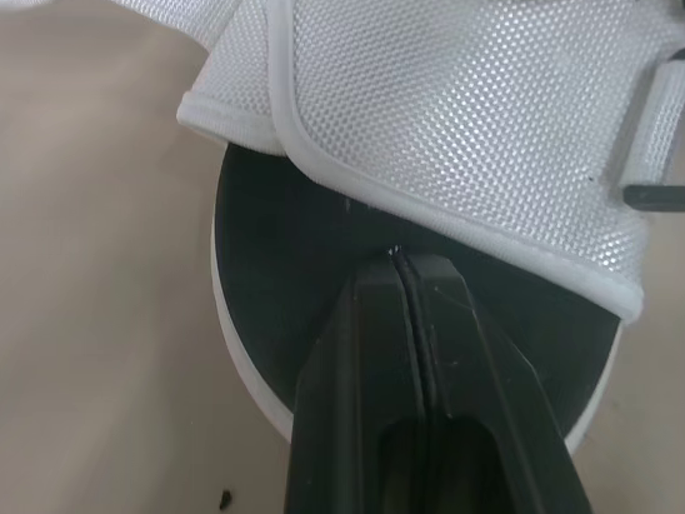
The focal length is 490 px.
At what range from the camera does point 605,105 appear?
0.319 feet

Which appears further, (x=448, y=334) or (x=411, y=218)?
(x=411, y=218)

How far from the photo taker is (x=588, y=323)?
0.312 ft

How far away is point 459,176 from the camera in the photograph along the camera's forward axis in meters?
0.09

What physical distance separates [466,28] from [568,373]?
7.0 centimetres

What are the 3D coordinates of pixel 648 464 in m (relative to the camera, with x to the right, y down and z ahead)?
(0.063, 0.043, 0.099)

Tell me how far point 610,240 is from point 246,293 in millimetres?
72

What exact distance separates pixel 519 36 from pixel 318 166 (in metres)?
0.05

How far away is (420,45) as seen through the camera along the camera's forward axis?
0.10 m

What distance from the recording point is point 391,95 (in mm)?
94

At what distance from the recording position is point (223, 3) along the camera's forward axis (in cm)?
12.2

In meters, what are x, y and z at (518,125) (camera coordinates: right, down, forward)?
(0.035, -0.026, 0.095)

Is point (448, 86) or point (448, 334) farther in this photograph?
point (448, 86)

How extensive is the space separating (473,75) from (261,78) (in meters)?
0.04

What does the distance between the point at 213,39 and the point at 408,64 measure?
5.5cm

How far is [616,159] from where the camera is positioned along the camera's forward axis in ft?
0.32

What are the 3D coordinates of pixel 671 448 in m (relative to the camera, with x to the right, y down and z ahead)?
(0.069, 0.040, 0.101)

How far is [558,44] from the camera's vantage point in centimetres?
9.6

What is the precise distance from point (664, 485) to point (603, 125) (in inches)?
2.90

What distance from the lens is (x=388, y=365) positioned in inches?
2.40

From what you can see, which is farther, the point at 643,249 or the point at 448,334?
the point at 643,249
